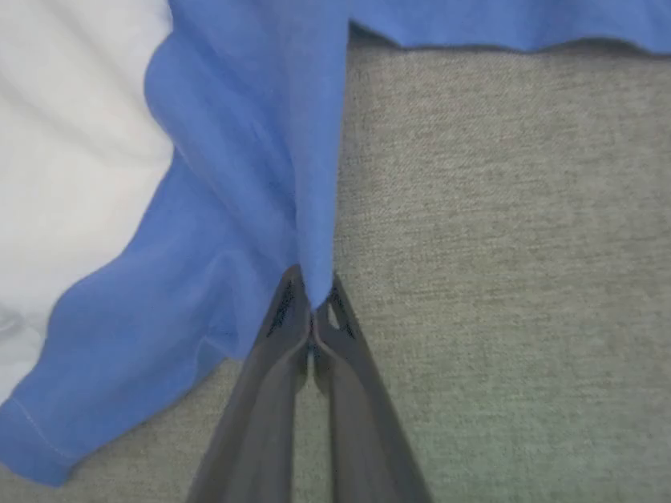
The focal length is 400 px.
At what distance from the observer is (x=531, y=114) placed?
0.14 metres

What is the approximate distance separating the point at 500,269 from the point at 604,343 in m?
0.04

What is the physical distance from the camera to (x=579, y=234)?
0.13 metres

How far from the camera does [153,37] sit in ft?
0.48

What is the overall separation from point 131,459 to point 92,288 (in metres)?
0.06

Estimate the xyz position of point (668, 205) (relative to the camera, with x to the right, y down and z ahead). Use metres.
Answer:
(0.101, -0.014, 0.127)

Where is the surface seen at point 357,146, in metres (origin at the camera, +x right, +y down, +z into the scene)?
(0.008, -0.038, 0.143)

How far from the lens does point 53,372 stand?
13.7 cm

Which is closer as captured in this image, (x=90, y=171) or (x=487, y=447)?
(x=487, y=447)

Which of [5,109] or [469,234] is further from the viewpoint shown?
[5,109]

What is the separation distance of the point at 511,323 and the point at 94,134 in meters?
0.17

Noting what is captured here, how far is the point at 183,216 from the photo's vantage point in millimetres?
140

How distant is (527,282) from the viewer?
13.0 cm

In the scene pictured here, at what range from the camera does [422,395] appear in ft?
0.43

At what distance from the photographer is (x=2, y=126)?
0.16 metres

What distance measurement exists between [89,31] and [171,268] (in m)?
0.11

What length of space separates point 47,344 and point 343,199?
12.3 cm

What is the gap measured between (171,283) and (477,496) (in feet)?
0.39

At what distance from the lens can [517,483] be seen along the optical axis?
124 millimetres

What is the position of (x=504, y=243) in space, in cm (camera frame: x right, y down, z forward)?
(5.4, -0.3, 13.2)

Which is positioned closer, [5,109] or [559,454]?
[559,454]
